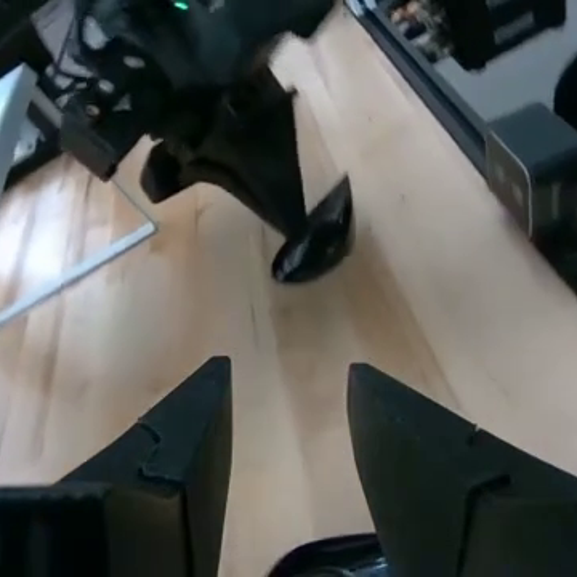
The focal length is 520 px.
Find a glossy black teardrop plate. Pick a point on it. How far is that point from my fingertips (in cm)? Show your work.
Where the fingertips would meet: pixel (293, 384), depth: about 11.0 cm
Glossy black teardrop plate: pixel (310, 255), depth: about 29.7 cm
Forward = object depth - fingertip depth = 29.7 - 11.0 = 18.7 cm
Right of the fingertips: about 2.7 cm
Down from the fingertips: about -4.1 cm
Straight-line distance = sqrt(forward^2 + right^2 + down^2) = sqrt(18.7^2 + 2.7^2 + (-4.1)^2) = 19.3 cm
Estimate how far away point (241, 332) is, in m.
0.318
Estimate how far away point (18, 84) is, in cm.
31.9
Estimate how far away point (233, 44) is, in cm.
21.9
